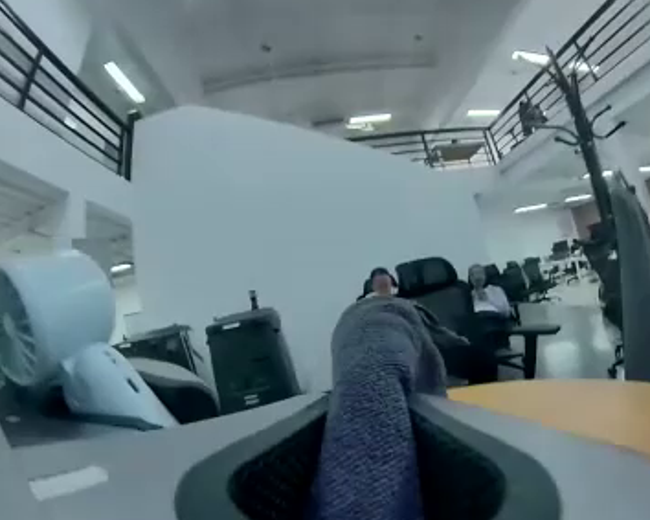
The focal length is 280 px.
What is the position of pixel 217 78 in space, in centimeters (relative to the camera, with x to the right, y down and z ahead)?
(-212.6, -335.5, 462.8)

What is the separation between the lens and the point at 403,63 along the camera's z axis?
4487 millimetres

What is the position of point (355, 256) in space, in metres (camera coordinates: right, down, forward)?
(0.282, -0.035, 2.593)

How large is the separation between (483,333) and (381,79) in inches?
217.07

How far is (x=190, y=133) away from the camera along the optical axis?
8.916 feet

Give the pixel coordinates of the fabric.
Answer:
[353, 517]

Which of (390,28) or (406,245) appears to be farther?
(390,28)

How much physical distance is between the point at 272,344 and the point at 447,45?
5479mm

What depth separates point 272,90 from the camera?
16.813 feet

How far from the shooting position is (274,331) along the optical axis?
6.430 ft

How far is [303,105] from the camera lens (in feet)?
18.452

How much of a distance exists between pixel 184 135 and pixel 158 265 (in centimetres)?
135.7

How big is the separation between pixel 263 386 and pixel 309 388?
69.5cm

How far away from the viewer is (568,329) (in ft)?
8.283

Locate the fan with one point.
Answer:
(48, 322)

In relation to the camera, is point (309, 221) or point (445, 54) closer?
point (309, 221)

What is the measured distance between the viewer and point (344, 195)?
105.15 inches

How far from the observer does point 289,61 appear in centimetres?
446.2

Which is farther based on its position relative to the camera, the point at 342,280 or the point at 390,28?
the point at 390,28
